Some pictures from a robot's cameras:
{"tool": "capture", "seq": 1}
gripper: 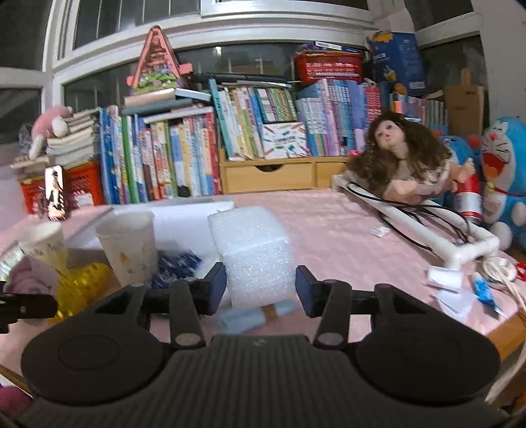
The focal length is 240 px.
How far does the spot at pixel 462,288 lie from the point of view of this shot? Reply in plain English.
From the lens, the spot at pixel 462,288 is about 8.1 inches away.
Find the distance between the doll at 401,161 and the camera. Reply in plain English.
The range from the camera to the doll at 401,161 is 16.2 inches.
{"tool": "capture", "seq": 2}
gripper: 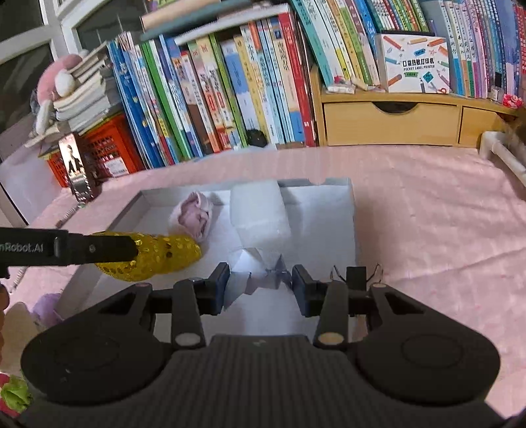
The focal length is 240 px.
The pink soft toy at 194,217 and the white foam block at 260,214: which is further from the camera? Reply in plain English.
Between the pink soft toy at 194,217 and the white foam block at 260,214, the greater distance from the camera belongs to the pink soft toy.
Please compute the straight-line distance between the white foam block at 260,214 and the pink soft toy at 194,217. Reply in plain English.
Measured in 3D, the distance from the white foam block at 260,214 to the pink soft toy at 194,217 is 3.7 inches.
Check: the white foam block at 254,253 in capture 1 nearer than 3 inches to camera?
no
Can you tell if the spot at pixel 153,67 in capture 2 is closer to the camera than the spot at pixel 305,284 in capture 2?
no
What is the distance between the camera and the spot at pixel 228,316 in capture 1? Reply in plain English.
The distance from the camera to the spot at pixel 228,316 in capture 1 is 8.7 inches.
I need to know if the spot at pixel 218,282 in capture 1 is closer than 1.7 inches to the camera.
no
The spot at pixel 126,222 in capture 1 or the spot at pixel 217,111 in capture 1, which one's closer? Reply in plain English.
Between the spot at pixel 217,111 in capture 1 and the spot at pixel 126,222 in capture 1, the lens is nearest to the spot at pixel 126,222 in capture 1.
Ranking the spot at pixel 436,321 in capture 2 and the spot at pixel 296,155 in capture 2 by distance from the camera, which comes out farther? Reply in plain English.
Of the two, the spot at pixel 436,321 in capture 2 and the spot at pixel 296,155 in capture 2, the farther is the spot at pixel 296,155 in capture 2.
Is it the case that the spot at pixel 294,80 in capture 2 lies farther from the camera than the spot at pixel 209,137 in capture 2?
no
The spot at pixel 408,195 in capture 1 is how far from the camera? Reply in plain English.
The distance between the camera and the spot at pixel 408,195 in capture 1 comes out to 14.5 inches.
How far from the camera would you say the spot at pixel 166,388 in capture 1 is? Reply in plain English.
The z-distance from the camera to the spot at pixel 166,388 in capture 1 is 1.5 inches.
